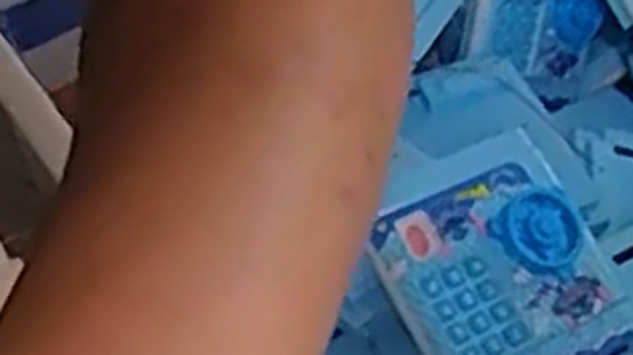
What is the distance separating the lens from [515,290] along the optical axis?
2.306 ft

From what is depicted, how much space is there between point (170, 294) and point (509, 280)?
19.64 inches

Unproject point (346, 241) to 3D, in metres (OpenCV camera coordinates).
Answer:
(0.006, 0.013, 0.260)

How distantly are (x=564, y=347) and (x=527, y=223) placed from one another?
72mm

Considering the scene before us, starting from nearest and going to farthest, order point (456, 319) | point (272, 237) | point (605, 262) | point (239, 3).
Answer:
point (272, 237), point (239, 3), point (456, 319), point (605, 262)

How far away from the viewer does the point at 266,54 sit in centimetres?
26.7

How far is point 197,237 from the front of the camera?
236mm

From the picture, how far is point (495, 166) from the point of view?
73.3cm

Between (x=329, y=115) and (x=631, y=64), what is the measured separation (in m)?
0.790

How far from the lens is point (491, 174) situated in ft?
2.387

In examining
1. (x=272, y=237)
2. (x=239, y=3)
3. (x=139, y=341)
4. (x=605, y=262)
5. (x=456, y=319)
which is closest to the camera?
(x=139, y=341)

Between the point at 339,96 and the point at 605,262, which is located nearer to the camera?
the point at 339,96

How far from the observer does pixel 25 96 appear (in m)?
0.716

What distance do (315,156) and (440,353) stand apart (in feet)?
1.435

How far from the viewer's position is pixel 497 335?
69.0cm

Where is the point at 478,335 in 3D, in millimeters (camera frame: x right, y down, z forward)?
(88, 86, 687)

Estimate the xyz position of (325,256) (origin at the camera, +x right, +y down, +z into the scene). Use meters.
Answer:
(0.002, 0.016, 0.255)

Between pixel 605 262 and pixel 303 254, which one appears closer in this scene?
pixel 303 254

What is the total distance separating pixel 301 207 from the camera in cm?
25.4

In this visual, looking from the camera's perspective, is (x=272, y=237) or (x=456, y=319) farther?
(x=456, y=319)

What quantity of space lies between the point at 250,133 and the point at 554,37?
2.393 feet

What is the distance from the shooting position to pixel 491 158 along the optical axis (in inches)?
29.07
